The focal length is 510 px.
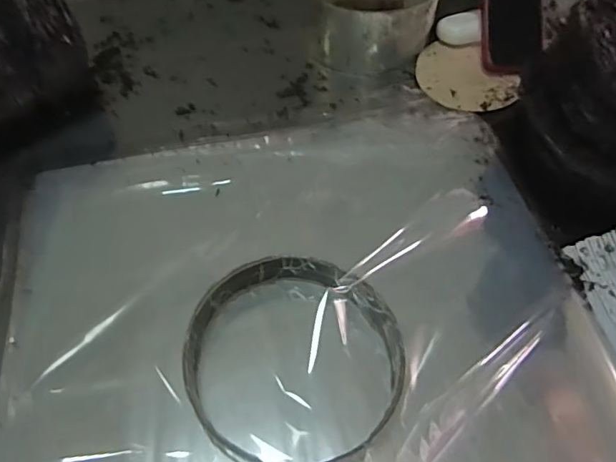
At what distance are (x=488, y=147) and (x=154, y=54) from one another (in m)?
0.493

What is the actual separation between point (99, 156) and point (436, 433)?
49.6cm

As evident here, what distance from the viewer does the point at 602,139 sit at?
0.503 metres

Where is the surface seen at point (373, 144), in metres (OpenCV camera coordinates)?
(0.077, -0.106, 0.637)

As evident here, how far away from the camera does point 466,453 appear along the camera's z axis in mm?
436

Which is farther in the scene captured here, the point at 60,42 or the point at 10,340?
the point at 60,42

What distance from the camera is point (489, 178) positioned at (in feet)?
1.978

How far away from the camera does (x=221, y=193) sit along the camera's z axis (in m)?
0.584

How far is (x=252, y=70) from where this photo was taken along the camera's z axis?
738 millimetres

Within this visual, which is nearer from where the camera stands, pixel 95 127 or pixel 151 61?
pixel 95 127

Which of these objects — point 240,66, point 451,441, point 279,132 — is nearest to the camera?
point 451,441

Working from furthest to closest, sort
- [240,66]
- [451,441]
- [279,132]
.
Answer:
[240,66], [279,132], [451,441]

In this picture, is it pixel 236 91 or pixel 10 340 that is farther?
pixel 236 91

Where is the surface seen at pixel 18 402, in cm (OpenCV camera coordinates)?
(-26.7, 15.9, 44.8)

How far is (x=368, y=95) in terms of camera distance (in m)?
0.707

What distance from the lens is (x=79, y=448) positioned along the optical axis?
425mm

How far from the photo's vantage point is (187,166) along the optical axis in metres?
0.609

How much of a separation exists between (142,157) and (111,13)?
341 millimetres

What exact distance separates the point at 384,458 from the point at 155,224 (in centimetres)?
32.9

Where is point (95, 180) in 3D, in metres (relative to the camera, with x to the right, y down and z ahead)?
(-0.259, -0.062, 0.598)

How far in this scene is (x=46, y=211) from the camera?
1.852 ft

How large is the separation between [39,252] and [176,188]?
0.167 meters

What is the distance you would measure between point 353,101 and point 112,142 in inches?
12.86
